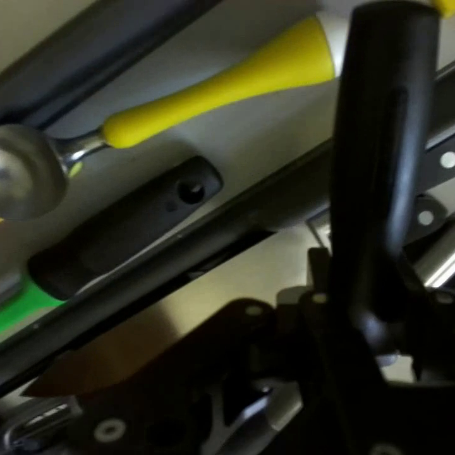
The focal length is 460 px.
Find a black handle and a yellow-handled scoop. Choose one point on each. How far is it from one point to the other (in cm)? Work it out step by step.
Black handle: pixel (146, 213), depth ≈ 23.4 cm
Yellow-handled scoop: pixel (16, 163), depth ≈ 20.2 cm
Gap in the image plane ≈ 5.3 cm
Depth gap = 23.4 − 20.2 = 3.2 cm
Straight-line distance = √(gap in the image plane² + depth gap²) = √(5.3² + 3.2²) = 6.2 cm
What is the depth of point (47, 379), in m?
0.279
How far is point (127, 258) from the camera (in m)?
0.244
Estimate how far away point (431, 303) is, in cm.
12.5
